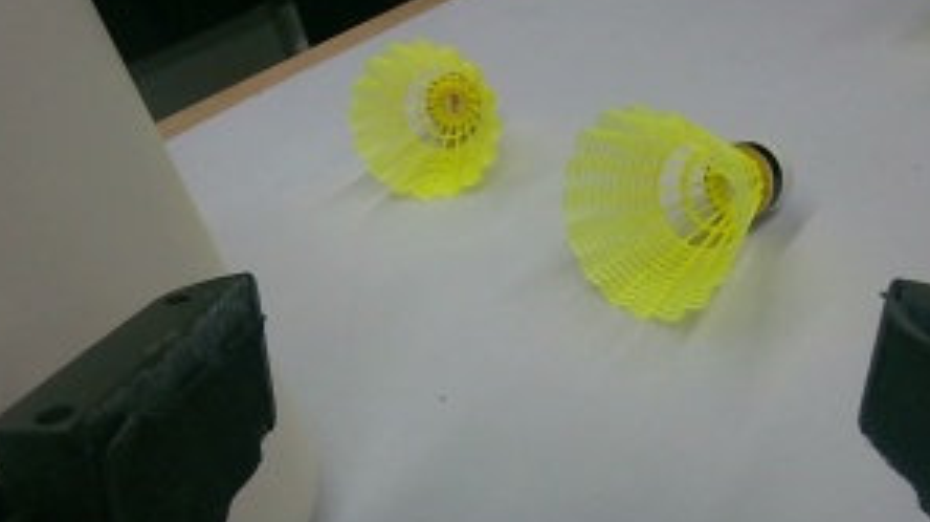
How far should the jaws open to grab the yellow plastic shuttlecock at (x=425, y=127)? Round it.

Just about 0.06 m.

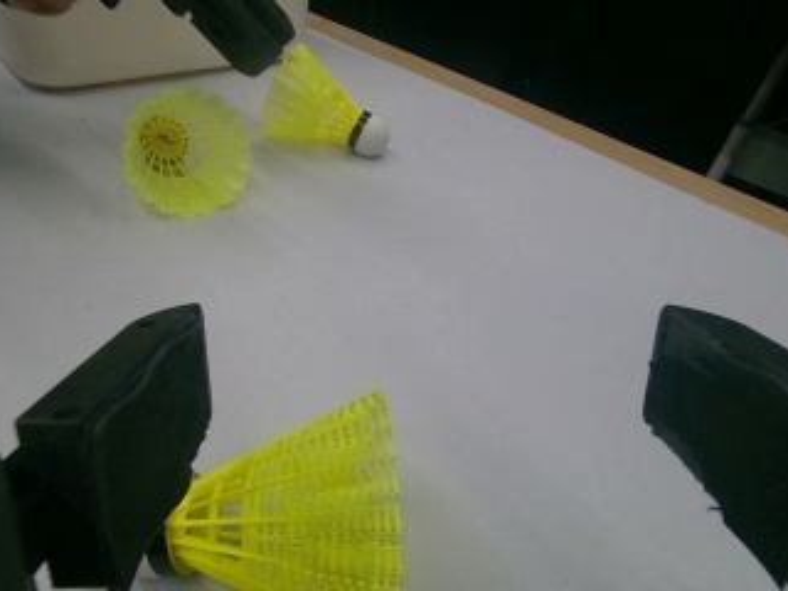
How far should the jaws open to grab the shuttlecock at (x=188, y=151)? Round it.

Just about 0.06 m.

